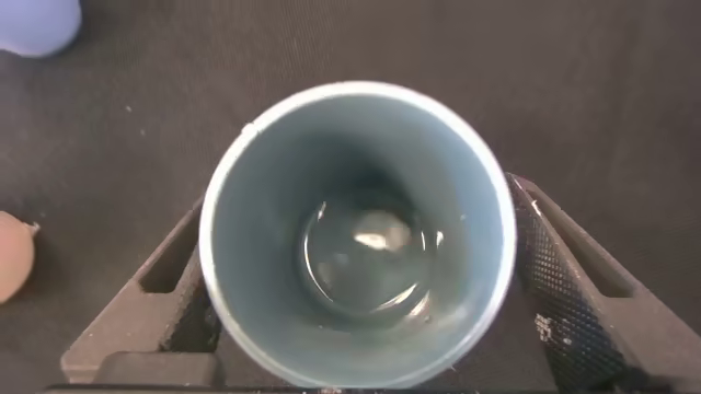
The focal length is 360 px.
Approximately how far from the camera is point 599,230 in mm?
174

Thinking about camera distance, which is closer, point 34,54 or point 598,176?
point 598,176

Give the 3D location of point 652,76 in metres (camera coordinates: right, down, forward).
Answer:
(0.164, -0.067, 0.189)

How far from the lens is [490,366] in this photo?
0.166 meters

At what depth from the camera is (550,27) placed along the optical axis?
7.85 inches

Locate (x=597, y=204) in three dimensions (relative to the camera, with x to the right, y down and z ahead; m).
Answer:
(0.125, 0.002, 0.177)

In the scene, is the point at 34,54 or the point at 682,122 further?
the point at 34,54

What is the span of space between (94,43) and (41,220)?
0.374ft

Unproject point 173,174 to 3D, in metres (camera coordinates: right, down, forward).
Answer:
(-0.098, -0.015, 0.200)

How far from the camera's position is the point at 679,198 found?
0.174 m

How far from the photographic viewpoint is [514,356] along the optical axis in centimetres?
16.5

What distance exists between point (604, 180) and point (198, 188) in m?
0.214

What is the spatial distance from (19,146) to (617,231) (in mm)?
338

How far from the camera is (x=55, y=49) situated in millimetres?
220

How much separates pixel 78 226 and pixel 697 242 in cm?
32.2

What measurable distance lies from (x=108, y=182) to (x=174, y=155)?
4.1 cm

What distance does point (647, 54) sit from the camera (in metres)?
0.192

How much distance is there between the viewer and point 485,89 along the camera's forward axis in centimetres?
19.5

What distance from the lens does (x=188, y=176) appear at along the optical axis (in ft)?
0.652

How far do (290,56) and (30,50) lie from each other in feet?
0.524

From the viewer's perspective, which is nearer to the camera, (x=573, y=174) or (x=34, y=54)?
(x=573, y=174)
